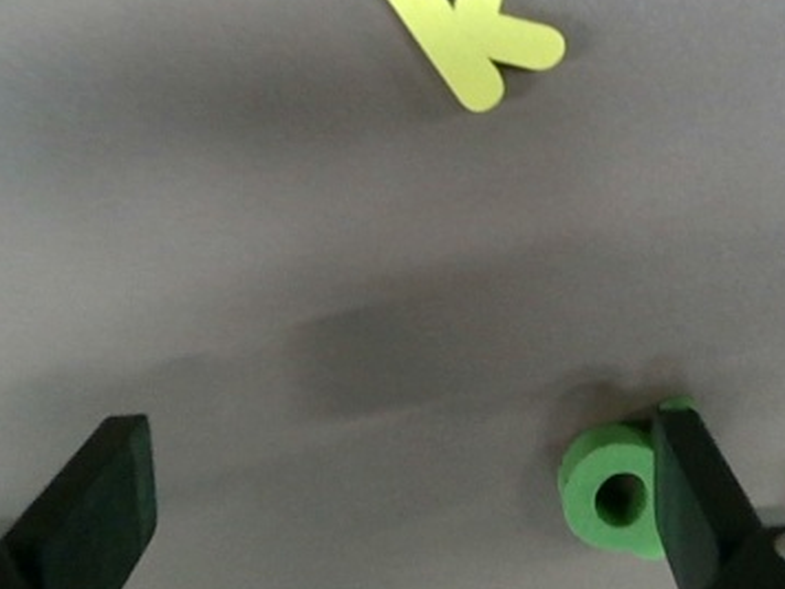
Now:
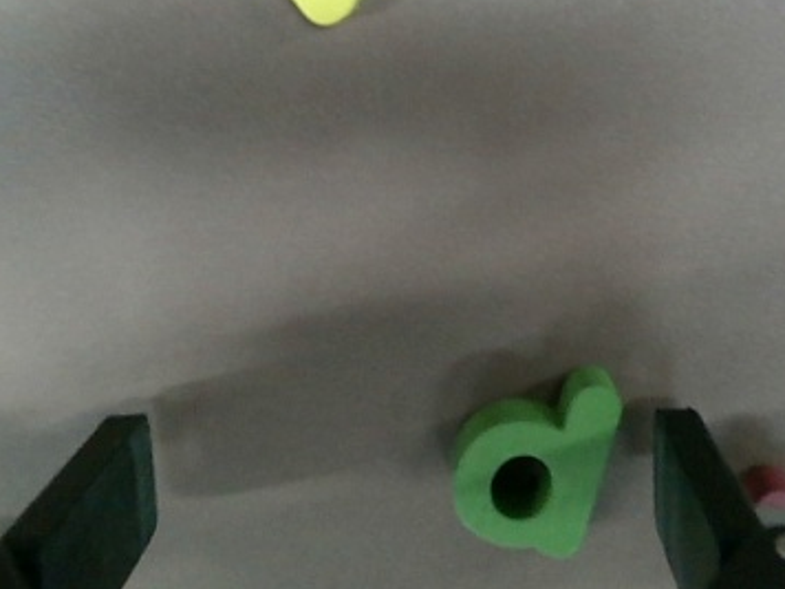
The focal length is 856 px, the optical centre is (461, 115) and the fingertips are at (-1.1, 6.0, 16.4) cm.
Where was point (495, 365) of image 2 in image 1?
[599, 395]
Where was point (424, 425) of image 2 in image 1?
[537, 444]
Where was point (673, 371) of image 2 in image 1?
[749, 404]
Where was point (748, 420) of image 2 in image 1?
out of view
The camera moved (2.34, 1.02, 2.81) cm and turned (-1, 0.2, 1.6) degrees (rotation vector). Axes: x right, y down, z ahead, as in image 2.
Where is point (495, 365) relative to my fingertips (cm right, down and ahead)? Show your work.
In image 1: (599, 395)
Lens distortion: small
Without the rotation = (599, 395) rotated by (1, -0.2, -1.6) degrees = (603, 375)
Disparity in x = 603 - 495 = 108 px
Pixels from centre = 603 - 461 = 142 px
Depth = (focal length * move right - pixels from centre * move ahead) / disparity = (856 * 2.34 - 142 * 2.81) / 108 = (2003.04 - 399.02) / 108 = 1604.02 / 108 = 14.9 cm
Right of the camera = (x - centre x) * depth / focal length = (495 - 461) * 14.9 / 856 = 0.6 cm
Down from the camera = (y - centre y) * depth / focal length = (365 - 115) * 14.9 / 856 = 4.4 cm
Offset = (right, down, depth) - fingertips = (0.6, 4.4, 14.9) - (-1.1, 6.0, 16.4) = (1.7, -1.6, -1.5) cm
Between the fingers? no
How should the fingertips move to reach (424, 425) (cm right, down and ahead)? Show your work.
In image 1: (537, 444)
Lens distortion: small
Without the rotation = (537, 444) rotated by (1, -0.2, -1.6) degrees = (542, 425)
Disparity in x = 542 - 424 = 118 px
Pixels from centre = 542 - 461 = 81 px
Depth = (focal length * move right - pixels from centre * move ahead) / disparity = (856 * 2.34 - 81 * 2.81) / 118 = (2003.04 - 227.61) / 118 = 1775.43 / 118 = 15.0 cm
Right of the camera = (x - centre x) * depth / focal length = (424 - 461) * 15.0 / 856 = -0.6 cm
Down from the camera = (y - centre y) * depth / focal length = (425 - 115) * 15.0 / 856 = 5.4 cm
Offset = (right, down, depth) - fingertips = (-0.6, 5.4, 15.0) - (-1.1, 6.0, 16.4) = (0.5, -0.6, -1.4) cm
Between the fingers? yes
